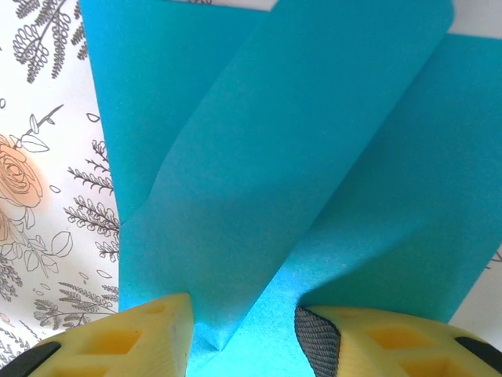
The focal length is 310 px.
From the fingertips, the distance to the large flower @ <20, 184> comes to ten centimetres.
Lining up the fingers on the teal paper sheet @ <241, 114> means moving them zero centimetres left and six centimetres up.
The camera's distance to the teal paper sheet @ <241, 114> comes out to six centimetres.
